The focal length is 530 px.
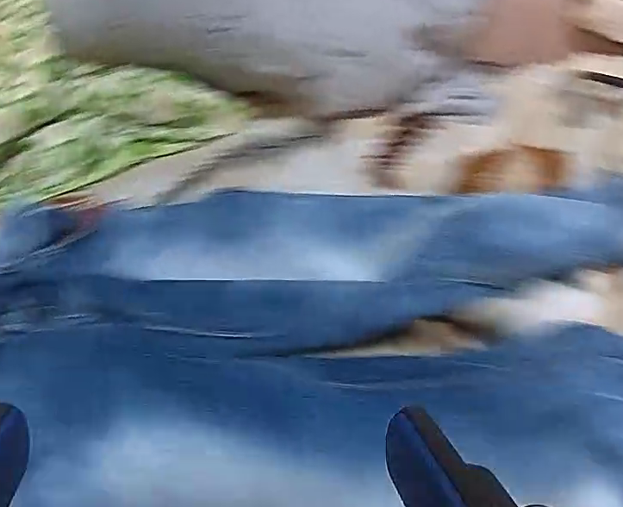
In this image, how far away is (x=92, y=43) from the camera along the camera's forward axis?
1.963ft

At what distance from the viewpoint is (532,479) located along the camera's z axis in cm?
21.0

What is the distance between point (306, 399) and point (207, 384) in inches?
2.22

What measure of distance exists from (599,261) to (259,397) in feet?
0.75

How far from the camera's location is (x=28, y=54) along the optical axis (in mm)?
579

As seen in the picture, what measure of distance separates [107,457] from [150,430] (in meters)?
0.03

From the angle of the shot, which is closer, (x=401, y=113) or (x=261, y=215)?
(x=261, y=215)

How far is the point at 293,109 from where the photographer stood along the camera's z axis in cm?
60.7

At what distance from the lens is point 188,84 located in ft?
1.93

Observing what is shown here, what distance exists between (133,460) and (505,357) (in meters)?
0.20

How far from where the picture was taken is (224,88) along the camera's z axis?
59.2cm

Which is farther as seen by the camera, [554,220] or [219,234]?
[219,234]

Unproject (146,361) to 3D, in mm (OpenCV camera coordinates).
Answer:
(-95, 64, 295)

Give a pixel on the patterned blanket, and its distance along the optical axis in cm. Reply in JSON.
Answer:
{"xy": [495, 164], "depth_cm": 45.4}

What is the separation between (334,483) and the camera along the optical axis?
0.770ft

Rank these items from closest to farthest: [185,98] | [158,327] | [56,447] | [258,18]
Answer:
[56,447] < [158,327] < [258,18] < [185,98]

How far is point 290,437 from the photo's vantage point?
257 millimetres

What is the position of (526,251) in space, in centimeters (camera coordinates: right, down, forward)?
(13.3, -0.2, 30.9)
